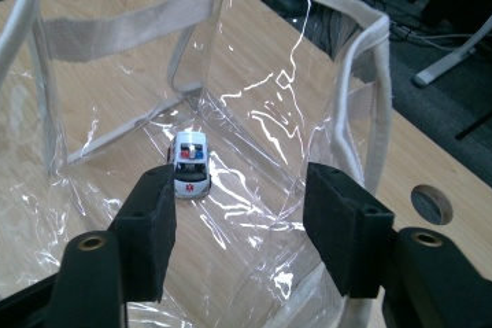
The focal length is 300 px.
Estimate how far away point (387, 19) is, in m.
0.154
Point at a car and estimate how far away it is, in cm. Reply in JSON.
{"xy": [189, 154], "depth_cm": 27.8}
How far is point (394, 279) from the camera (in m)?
0.067
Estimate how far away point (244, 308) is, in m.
0.255
